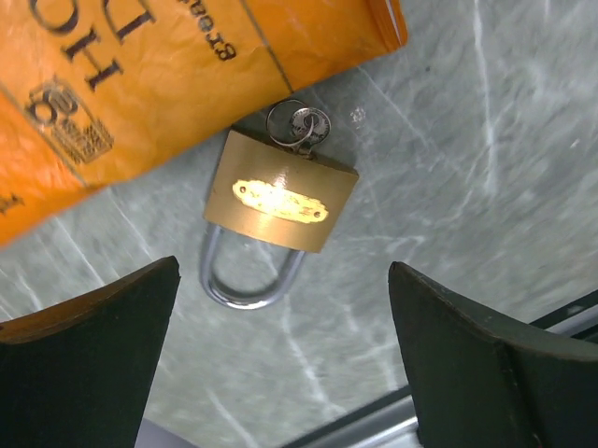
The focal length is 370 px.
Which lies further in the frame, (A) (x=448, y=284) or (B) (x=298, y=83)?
(A) (x=448, y=284)

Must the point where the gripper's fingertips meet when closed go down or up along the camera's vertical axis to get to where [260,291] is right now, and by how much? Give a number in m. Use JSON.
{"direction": "down", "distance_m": 0.024}

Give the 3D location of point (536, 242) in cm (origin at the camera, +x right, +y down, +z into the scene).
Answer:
(14.8, 1.0, 22.5)

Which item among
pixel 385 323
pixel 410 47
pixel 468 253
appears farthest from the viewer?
pixel 385 323

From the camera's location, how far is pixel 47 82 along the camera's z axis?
14.2 cm

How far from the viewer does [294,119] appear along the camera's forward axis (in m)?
0.174

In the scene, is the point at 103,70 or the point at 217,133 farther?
the point at 217,133

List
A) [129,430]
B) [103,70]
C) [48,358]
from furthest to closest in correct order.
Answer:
[103,70]
[129,430]
[48,358]

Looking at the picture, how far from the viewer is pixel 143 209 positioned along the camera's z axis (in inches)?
7.85

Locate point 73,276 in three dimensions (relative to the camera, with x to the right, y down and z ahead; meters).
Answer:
(-0.136, 0.031, 0.220)

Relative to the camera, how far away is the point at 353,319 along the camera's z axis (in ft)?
0.823

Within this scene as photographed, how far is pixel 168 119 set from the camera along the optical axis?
152 millimetres

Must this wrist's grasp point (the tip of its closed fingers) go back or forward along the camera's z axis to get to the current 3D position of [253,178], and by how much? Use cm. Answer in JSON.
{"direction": "forward", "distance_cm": 2.9}

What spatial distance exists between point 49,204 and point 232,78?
0.339 feet

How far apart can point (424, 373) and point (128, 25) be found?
157mm

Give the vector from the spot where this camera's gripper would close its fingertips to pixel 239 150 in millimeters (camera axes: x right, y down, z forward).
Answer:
(-21, -53, 22)

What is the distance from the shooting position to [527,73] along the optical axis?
0.173 metres

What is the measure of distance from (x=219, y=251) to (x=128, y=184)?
62 millimetres

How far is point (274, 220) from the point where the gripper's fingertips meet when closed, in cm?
4.5

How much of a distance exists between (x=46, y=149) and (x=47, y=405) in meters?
0.119

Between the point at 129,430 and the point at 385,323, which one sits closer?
the point at 129,430

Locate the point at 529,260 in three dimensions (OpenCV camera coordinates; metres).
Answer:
(0.148, 0.022, 0.232)

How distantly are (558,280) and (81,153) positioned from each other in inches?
11.39

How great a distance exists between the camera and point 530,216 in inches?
8.45

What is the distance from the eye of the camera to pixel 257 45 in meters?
0.139

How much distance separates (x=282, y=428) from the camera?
31.5 centimetres

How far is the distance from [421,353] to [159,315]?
90 millimetres
